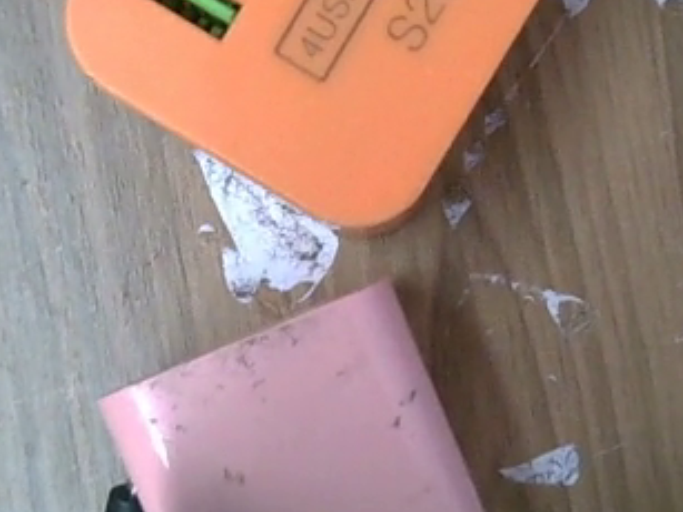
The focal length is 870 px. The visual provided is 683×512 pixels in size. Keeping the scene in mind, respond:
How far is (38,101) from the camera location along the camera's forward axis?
0.14 m

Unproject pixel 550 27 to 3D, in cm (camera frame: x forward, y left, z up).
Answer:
(13.4, -3.3, 3.6)

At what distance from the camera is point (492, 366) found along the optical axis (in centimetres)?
13.6

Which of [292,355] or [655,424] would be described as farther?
[655,424]

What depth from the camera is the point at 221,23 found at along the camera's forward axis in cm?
11.1

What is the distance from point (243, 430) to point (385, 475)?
0.02 m

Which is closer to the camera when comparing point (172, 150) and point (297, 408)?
point (297, 408)

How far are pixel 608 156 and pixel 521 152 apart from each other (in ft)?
0.04

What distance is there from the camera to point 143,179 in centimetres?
14.0

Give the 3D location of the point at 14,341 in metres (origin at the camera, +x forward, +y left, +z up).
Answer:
(0.142, 0.051, -0.014)

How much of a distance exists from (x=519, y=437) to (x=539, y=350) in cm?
1.4

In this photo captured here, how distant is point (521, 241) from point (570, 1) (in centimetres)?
3.8

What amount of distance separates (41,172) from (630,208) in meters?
0.09

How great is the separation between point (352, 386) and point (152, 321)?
4.3 centimetres

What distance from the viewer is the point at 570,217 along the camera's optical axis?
0.14 meters

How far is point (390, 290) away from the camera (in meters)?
0.12

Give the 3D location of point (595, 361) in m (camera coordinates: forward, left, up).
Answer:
(0.134, -0.040, -0.017)

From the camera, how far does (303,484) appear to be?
111 mm

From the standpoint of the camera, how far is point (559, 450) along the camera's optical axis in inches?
5.32

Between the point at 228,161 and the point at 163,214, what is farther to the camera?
the point at 163,214

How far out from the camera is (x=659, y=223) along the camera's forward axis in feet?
0.44
